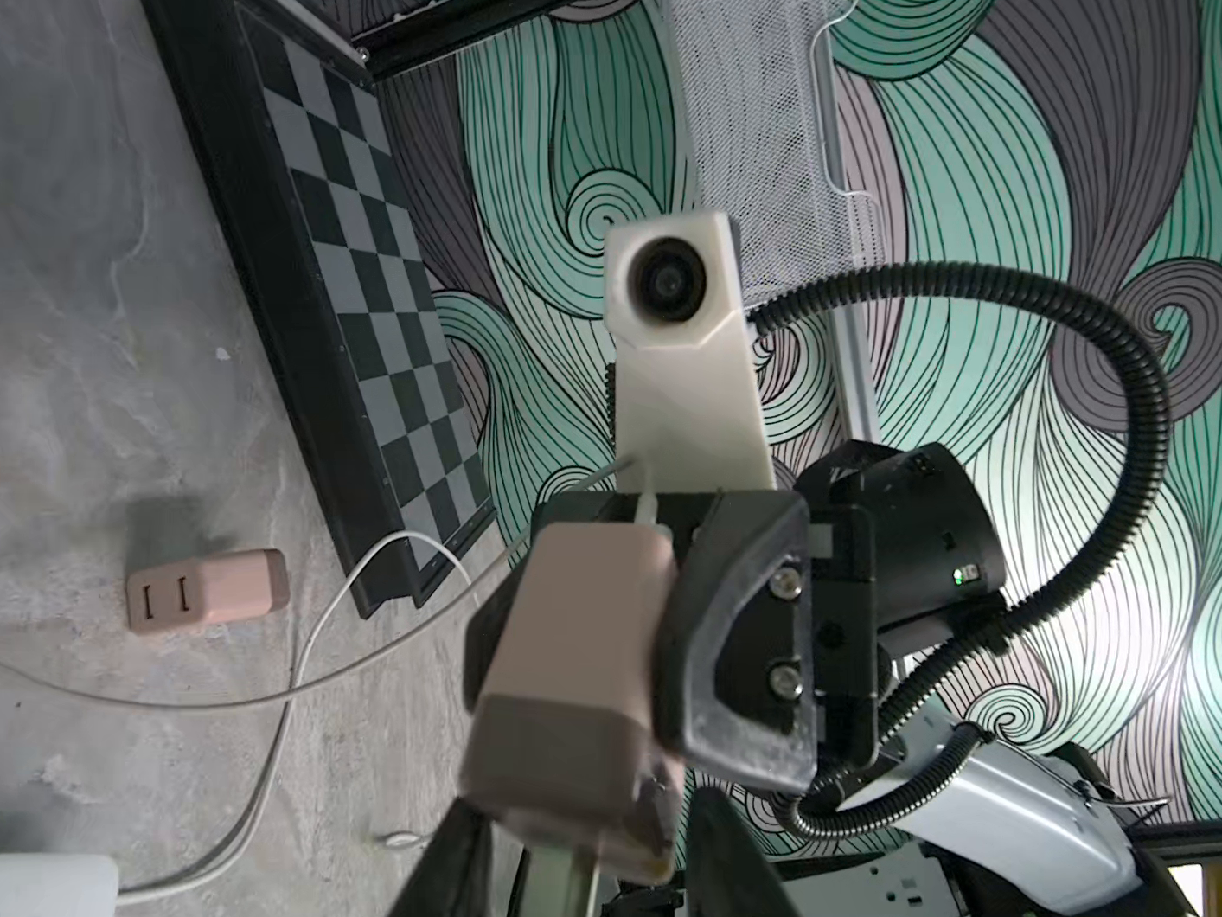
Q1. Drag the plug horizontally toward the nearest side edge of the frame. Which of its sides is at the back, left or right?
A1. right

Q2. When the wrist drifts left in the image from above the plug, is it going away from or toward the white power strip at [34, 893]?
A2. toward

Q3. If I poke the white power strip on its right side, will it slide toward the centre of the photo?
A3. no

